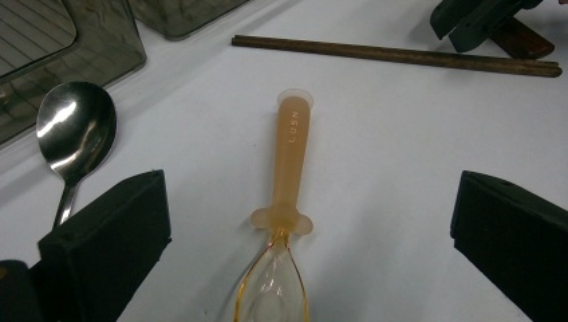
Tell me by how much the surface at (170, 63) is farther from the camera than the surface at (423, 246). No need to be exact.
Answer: Depth difference is 6 centimeters.
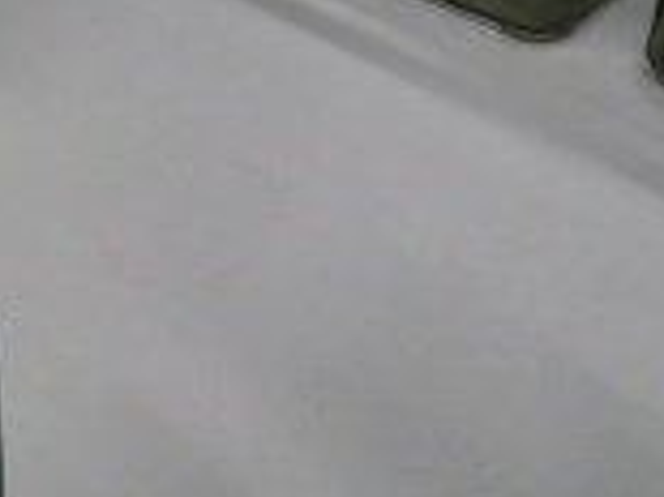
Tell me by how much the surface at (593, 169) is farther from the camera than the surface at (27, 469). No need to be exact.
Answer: Depth difference is 4 centimeters.
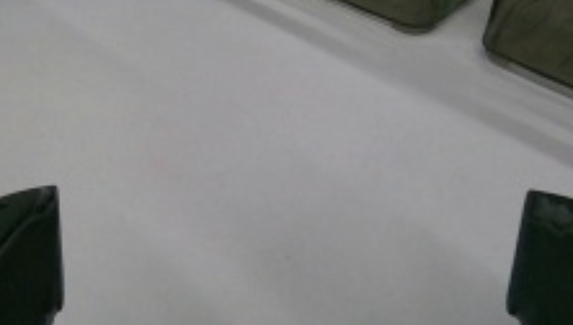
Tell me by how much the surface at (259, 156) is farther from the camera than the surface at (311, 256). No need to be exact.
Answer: Depth difference is 3 centimeters.
